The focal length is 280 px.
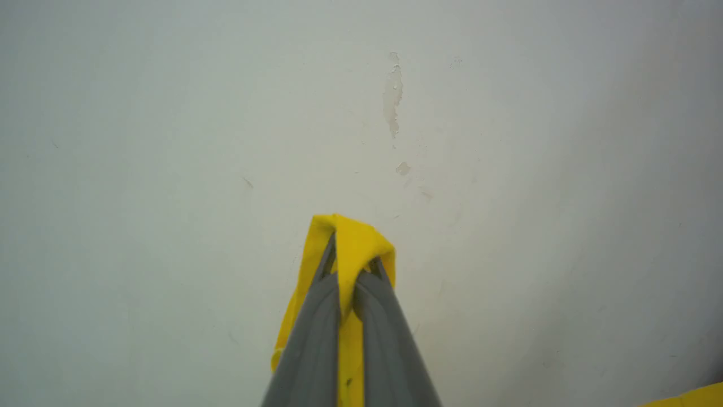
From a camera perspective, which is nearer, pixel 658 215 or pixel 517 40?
pixel 517 40

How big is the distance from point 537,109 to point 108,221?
0.532 meters

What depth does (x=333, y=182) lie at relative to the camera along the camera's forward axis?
33.5cm

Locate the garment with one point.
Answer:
(357,239)

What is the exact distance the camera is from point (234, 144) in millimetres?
311

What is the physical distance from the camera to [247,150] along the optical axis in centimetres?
31.4

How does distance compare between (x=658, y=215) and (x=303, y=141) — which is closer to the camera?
(x=303, y=141)

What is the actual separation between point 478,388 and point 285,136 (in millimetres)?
481

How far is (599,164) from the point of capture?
37.1 centimetres

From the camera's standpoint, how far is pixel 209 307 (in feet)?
1.161

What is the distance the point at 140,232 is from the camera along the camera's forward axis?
12.53 inches

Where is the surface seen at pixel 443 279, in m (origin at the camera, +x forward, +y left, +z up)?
(0.378, -0.115, -0.111)

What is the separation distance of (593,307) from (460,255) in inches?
9.81

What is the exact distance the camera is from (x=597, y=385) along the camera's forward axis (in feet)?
1.538

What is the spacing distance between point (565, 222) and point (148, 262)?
21.31 inches

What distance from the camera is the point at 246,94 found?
30.8 cm

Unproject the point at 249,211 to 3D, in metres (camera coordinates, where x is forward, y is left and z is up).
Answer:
(0.327, 0.126, -0.017)

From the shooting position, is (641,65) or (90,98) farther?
(641,65)
